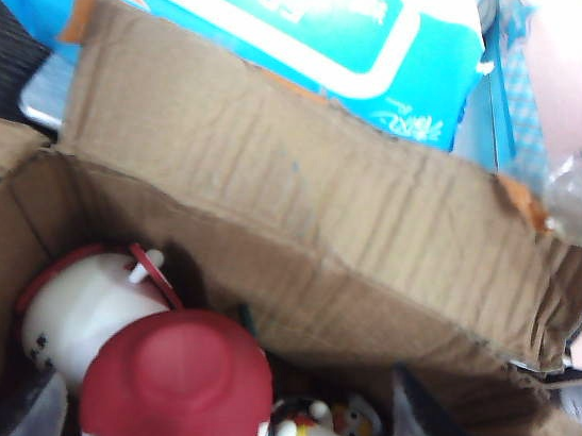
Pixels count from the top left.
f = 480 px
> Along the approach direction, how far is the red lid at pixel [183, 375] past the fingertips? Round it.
0.04 meters more.
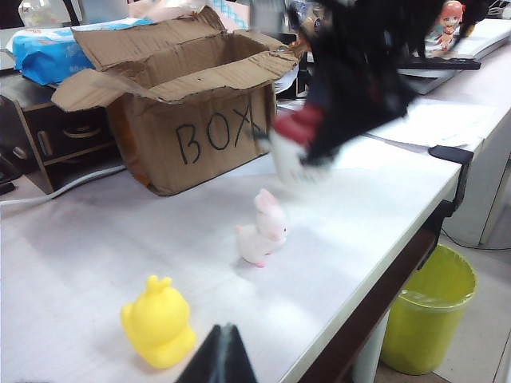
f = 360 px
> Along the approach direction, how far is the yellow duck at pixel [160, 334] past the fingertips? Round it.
0.09 meters more.
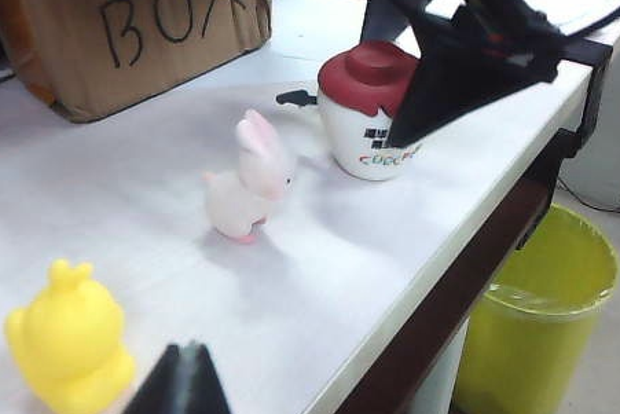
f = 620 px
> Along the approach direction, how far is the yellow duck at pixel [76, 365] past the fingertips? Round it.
0.09 meters more.
